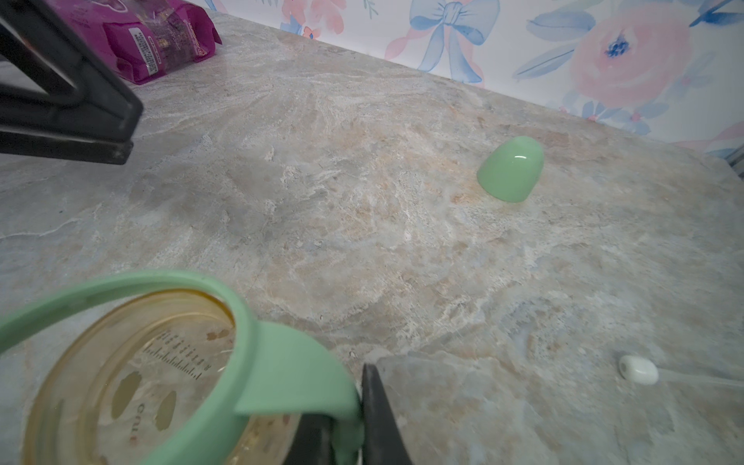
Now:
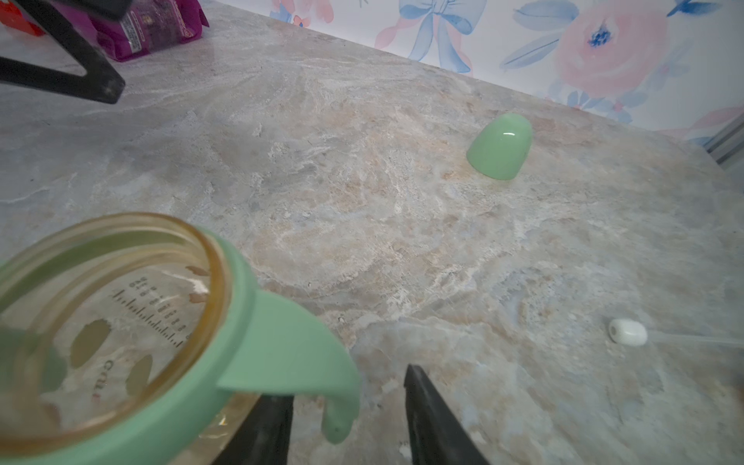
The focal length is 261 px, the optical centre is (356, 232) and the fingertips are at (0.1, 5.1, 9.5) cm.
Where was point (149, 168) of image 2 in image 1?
[168, 197]
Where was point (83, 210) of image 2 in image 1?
[108, 242]
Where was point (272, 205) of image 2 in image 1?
[285, 234]
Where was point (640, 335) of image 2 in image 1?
[651, 374]
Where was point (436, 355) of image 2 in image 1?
[444, 392]
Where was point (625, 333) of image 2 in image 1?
[635, 371]
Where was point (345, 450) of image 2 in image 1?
out of view
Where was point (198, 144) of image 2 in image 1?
[213, 170]
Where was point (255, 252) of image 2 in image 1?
[269, 284]
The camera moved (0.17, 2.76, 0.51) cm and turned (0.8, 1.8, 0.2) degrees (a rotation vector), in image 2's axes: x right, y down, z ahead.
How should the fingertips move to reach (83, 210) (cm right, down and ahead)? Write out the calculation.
In image 1: (108, 242)
Lens distortion: small
Corrected for the turn = (108, 242) rotated by (-0.8, -1.8, -0.2) degrees = (92, 247)
Parallax in y = 247 - 210 = 37 px
Pixels from centre = 247 - 232 = 15 px
Depth = (focal length * move down - pixels from centre * move ahead) / parallax = (261 * 2.76 - 15 * 0.51) / 37 = (720.36 - 7.65) / 37 = 712.71 / 37 = 19.3 cm
Right of the camera = (x - centre x) * depth / focal length = (83 - 356) * 19.3 / 261 = -20.2 cm
Down from the camera = (y - centre y) * depth / focal length = (210 - 232) * 19.3 / 261 = -1.6 cm
From the fingertips = (right, down, depth) - fingertips = (-20.2, -1.6, 19.3) - (0.1, 5.1, 9.5) = (-20.3, -6.7, 9.8) cm
Is that point where the fingertips would close? no
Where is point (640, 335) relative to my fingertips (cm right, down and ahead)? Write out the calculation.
In image 1: (651, 374)
Lens distortion: small, but non-square pixels can throw off triangulation
Estimated depth ~ 18.5 cm
Right of the camera ~ 20.3 cm
Down from the camera ~ 6.8 cm
From the fingertips = (right, down, depth) - fingertips = (20.3, 6.8, 18.5) - (0.1, 5.1, 9.5) = (20.2, 1.7, 9.0) cm
Is that point where the fingertips would close? no
